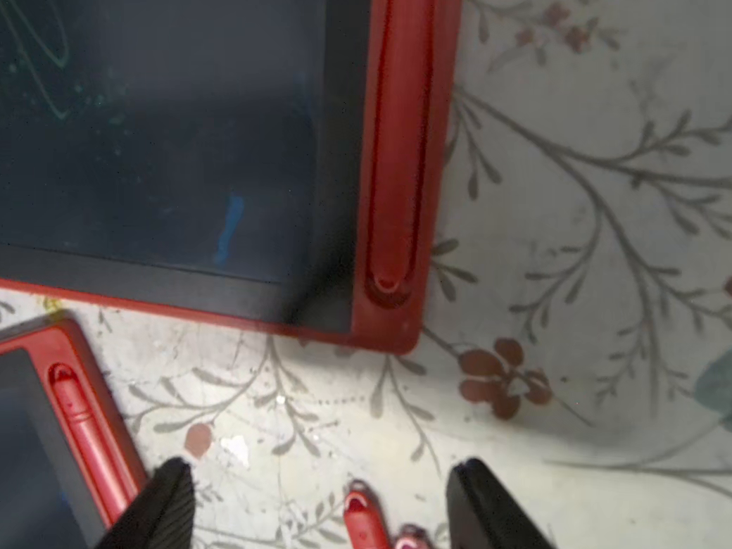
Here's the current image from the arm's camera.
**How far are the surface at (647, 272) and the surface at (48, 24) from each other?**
5.4 in

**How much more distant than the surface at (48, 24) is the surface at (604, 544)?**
0.8 in

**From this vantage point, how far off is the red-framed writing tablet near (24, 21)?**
3.8 in

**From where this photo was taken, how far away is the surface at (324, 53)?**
3.6 in

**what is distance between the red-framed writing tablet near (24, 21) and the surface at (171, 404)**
3.7 in

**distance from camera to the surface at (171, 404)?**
5.0 in

